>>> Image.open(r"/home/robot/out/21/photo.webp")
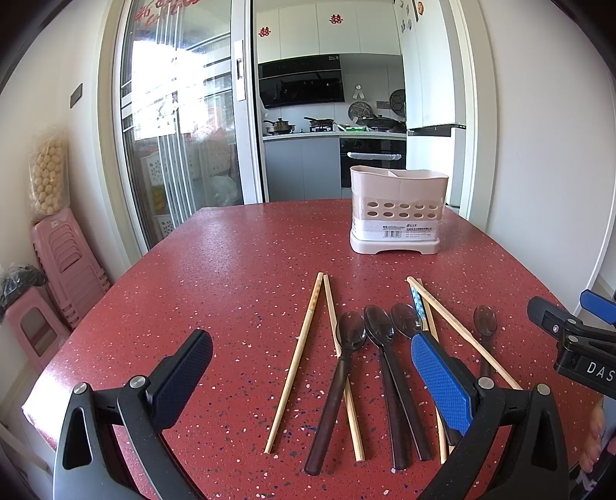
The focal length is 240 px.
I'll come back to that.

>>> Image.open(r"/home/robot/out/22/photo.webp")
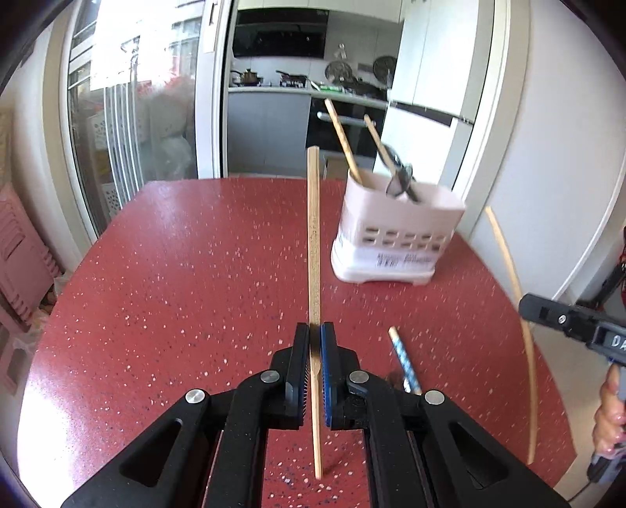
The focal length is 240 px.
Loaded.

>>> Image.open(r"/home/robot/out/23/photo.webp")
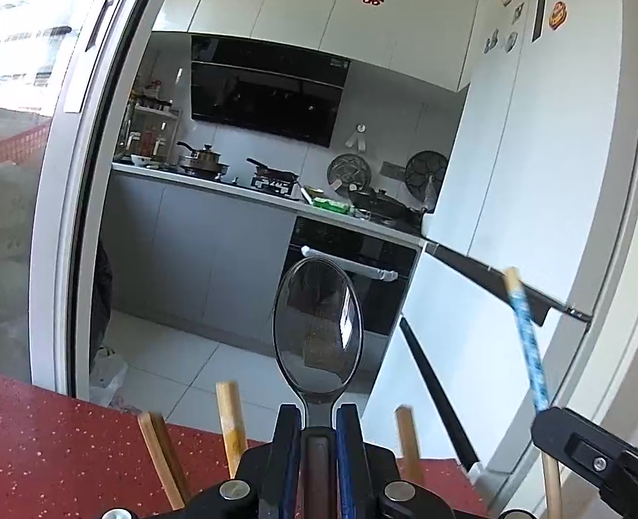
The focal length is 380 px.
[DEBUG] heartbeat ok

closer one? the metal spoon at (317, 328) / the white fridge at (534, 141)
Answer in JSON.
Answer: {"result": "metal spoon"}
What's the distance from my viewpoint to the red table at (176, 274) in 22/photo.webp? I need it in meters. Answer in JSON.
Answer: {"result_m": 0.292}
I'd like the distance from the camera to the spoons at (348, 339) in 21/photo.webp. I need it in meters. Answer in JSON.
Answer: {"result_m": 0.219}
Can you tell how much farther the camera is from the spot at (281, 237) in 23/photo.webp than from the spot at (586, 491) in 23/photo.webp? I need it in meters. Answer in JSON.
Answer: {"result_m": 1.512}
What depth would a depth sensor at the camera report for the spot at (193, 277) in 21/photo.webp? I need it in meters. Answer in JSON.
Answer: {"result_m": 0.348}
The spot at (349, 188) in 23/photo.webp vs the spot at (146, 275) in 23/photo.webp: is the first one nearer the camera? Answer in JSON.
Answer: {"result": false}
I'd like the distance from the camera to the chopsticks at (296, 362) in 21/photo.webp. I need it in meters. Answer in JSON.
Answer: {"result_m": 0.204}
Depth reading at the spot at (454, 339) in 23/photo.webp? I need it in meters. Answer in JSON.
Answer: {"result_m": 0.824}
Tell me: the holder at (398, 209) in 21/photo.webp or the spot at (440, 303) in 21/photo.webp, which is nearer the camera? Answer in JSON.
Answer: {"result": "spot at (440, 303) in 21/photo.webp"}
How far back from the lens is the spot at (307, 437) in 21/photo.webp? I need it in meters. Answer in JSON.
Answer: {"result_m": 0.143}
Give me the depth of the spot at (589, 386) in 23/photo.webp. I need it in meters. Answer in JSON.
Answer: {"result_m": 0.352}
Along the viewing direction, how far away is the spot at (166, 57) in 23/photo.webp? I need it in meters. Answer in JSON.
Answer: {"result_m": 2.196}
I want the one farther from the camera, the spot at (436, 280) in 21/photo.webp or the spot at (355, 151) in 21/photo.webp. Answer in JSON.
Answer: {"result": "spot at (355, 151) in 21/photo.webp"}
